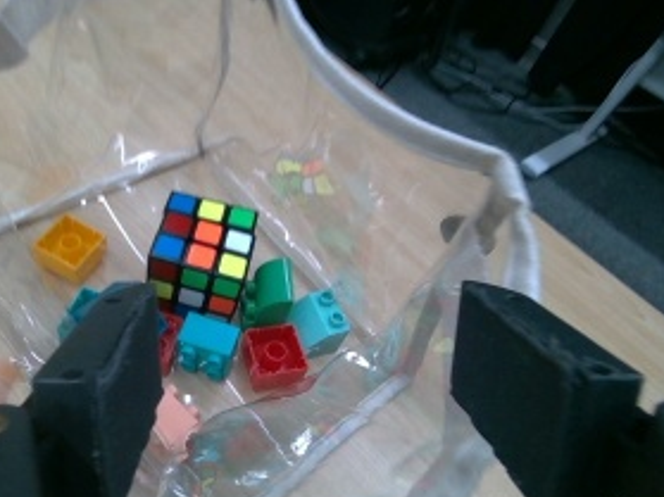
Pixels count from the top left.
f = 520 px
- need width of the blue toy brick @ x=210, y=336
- 3.2 centimeters
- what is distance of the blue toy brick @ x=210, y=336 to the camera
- 29.0 centimeters
